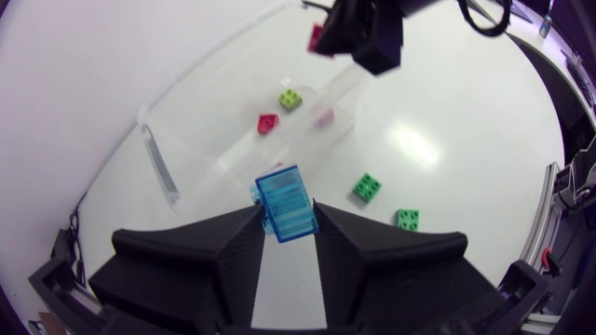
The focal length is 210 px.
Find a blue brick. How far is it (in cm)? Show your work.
Position in the image: (286, 197)
Opposite edges: (276, 171), (297, 237)
Apparent span = √((297 - 276)² + (237 - 171)²) = 69 px
True span ≈ 3.5 cm
Distance from the camera = focal length · true span / apparent span = 210 · 3.5 / 69 = 10.7 cm
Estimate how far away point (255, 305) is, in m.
0.257
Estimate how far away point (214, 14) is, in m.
0.454
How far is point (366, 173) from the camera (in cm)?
28.9
